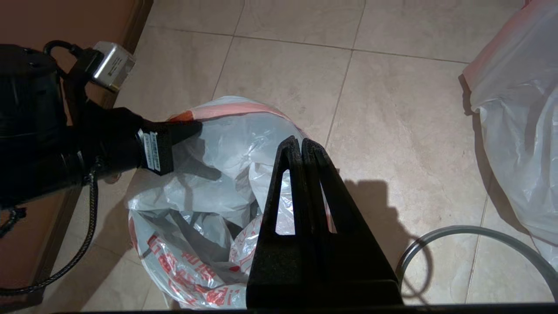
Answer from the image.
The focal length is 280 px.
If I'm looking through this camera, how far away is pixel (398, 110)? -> Roughly 570 millimetres from the viewpoint.
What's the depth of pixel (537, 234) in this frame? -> 420 millimetres, roughly.
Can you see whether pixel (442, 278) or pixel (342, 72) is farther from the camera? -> pixel (342, 72)
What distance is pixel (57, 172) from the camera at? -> It's about 240 millimetres away.
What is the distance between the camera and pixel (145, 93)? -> About 766 millimetres.
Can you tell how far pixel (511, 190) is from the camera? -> The depth is 420 millimetres.
